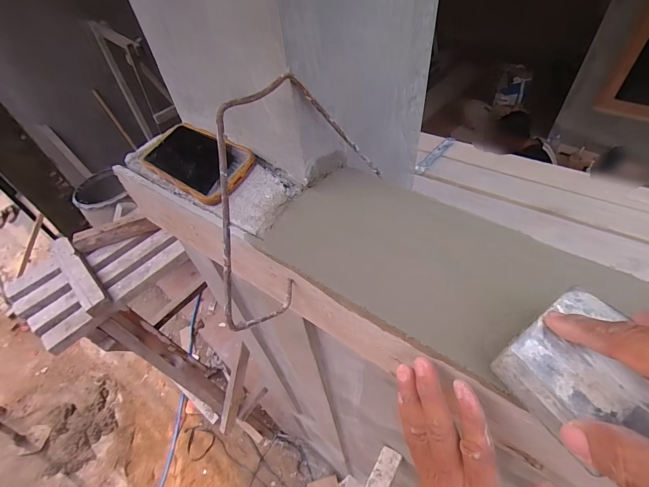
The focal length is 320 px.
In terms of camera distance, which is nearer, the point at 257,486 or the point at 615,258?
the point at 615,258

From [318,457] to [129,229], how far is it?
1.422m

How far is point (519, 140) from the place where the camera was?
201.1 cm

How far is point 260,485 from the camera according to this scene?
1.595m

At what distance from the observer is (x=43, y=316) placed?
0.822 m

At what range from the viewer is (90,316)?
0.802m

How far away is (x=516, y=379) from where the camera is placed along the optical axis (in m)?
0.193

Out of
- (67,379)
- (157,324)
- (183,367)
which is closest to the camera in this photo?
(183,367)

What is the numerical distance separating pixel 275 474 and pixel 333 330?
5.558 feet

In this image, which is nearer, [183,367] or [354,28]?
[354,28]

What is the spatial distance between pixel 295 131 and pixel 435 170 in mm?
694

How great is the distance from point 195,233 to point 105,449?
7.179 feet

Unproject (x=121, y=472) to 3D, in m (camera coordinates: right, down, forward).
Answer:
(-1.125, 1.267, 1.796)

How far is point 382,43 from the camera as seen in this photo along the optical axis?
349 mm

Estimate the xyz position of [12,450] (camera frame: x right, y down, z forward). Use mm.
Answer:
(-1733, 1148, 1798)

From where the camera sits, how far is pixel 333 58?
0.990 feet

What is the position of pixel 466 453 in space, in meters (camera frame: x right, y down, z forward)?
(0.094, 0.139, 0.215)

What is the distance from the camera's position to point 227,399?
1.296 metres

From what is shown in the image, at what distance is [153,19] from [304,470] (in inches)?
74.51

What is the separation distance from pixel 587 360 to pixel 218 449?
1966 millimetres

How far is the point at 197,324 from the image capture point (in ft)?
7.080

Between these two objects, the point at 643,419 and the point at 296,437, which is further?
the point at 296,437

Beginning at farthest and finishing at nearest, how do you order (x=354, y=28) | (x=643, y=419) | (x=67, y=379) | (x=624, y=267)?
1. (x=67, y=379)
2. (x=624, y=267)
3. (x=354, y=28)
4. (x=643, y=419)
